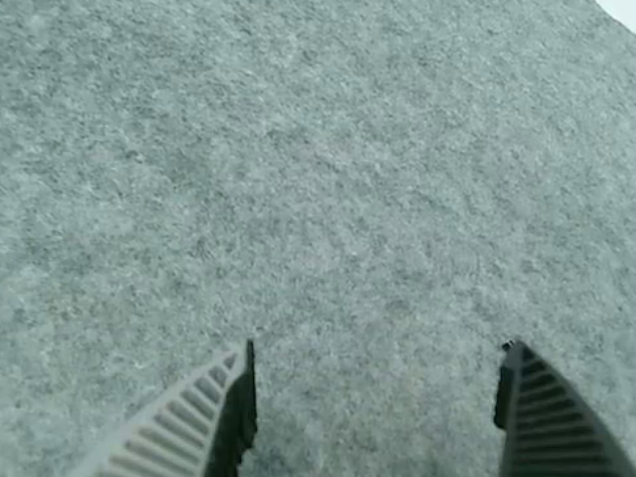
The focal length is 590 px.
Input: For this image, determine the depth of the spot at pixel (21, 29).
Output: 20.8cm
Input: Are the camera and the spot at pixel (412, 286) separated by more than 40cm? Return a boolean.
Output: False
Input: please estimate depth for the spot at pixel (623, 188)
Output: 31.8cm
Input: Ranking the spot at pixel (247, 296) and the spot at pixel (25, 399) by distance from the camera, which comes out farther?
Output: The spot at pixel (247, 296)
